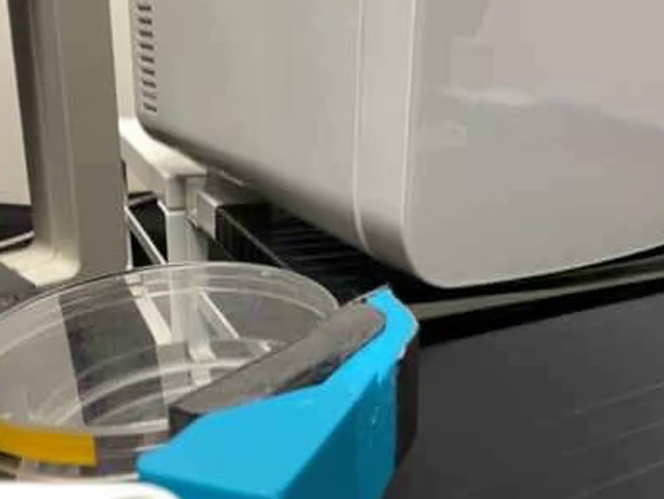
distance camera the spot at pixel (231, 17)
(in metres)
About 0.388 metres.

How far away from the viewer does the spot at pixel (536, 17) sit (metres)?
The spot at pixel (536, 17) sits about 0.295 metres away.

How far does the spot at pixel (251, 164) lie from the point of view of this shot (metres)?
Maybe 0.401 metres.

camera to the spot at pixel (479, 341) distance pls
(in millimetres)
About 296 millimetres from the camera.

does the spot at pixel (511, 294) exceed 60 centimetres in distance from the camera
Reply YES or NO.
NO

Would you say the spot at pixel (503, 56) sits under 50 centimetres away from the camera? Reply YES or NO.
YES

